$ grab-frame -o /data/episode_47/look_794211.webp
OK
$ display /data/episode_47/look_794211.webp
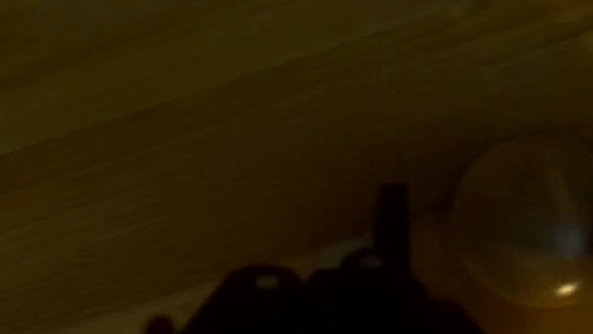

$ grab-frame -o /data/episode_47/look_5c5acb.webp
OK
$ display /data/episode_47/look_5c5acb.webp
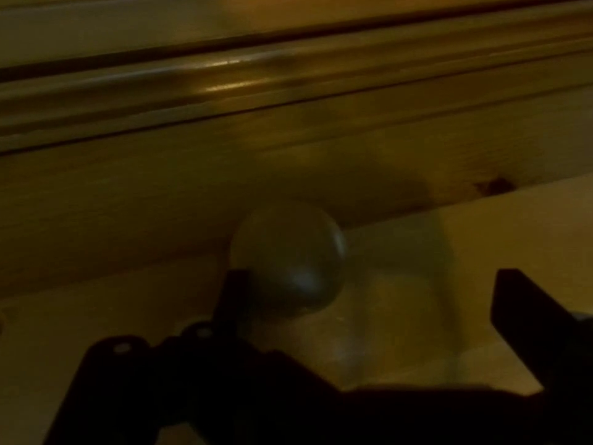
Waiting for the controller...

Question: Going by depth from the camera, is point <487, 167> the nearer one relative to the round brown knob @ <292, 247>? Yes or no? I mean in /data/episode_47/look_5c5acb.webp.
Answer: no

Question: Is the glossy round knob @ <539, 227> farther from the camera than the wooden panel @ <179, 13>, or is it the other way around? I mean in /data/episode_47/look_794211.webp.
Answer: the wooden panel

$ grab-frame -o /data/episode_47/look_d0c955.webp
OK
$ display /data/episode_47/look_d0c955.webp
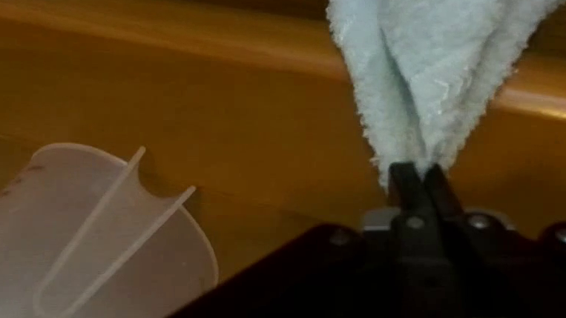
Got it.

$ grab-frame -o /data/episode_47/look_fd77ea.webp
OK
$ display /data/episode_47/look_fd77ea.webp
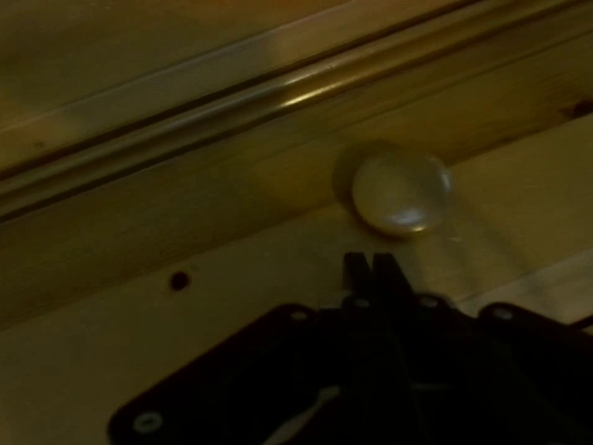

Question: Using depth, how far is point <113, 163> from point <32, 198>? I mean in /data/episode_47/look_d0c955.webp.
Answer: about 0.040 m

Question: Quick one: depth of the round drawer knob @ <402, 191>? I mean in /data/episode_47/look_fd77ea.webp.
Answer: about 0.219 m

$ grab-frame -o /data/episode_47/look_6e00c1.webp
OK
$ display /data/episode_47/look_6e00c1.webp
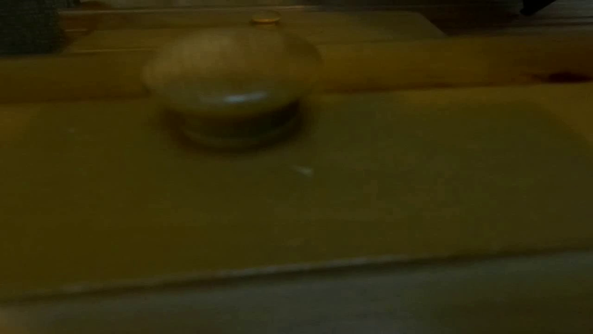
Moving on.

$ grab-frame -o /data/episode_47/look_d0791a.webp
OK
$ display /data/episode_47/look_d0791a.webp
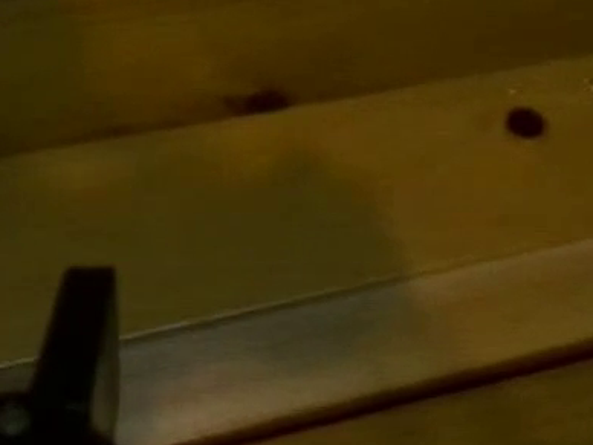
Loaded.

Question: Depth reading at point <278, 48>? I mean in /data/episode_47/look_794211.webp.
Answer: about 0.372 m

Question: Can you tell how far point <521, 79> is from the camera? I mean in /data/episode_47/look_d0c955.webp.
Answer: about 0.180 m

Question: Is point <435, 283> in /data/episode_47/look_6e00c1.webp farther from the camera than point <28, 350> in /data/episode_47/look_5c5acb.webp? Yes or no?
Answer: no

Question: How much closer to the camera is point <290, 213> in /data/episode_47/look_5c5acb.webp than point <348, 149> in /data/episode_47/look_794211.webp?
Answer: 0.035 m

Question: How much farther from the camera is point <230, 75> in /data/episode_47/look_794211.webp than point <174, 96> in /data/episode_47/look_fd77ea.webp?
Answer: 0.113 m

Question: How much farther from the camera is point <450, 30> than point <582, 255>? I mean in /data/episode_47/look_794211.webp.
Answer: about 0.038 m

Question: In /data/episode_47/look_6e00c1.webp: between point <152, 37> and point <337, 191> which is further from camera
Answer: point <152, 37>

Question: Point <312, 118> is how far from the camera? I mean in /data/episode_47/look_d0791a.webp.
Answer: about 0.314 m

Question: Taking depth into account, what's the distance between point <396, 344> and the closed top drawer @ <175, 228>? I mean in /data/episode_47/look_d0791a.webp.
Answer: about 0.063 m

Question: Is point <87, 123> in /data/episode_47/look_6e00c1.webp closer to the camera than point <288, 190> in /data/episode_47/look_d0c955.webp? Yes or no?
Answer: yes

